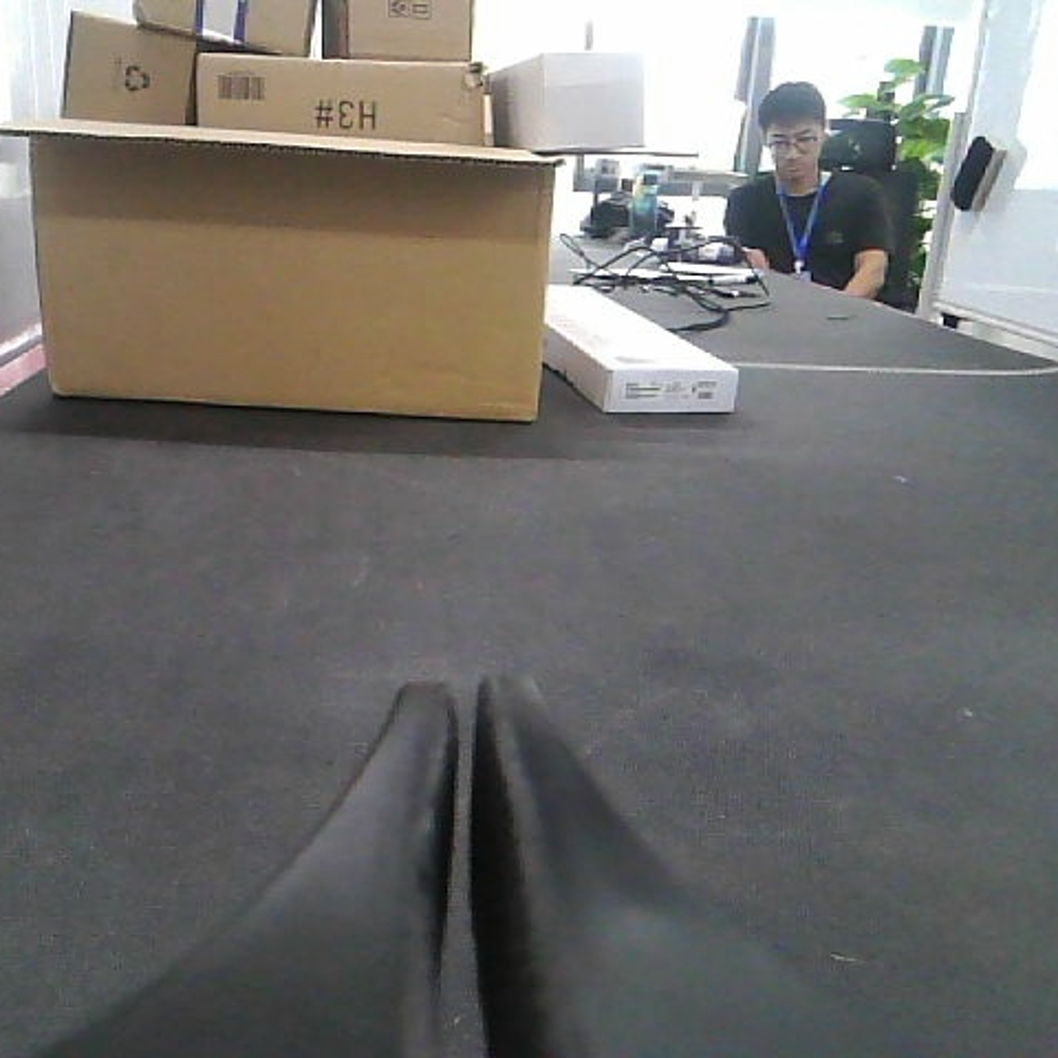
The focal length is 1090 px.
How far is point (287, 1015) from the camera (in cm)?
6.0
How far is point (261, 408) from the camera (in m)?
1.02
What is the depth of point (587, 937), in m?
0.07
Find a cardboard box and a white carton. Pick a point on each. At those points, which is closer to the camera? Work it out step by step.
Cardboard box: at (223, 265), depth ≈ 96.7 cm
White carton: at (616, 353), depth ≈ 113.8 cm
Depths: 96.7 < 113.8
Answer: cardboard box
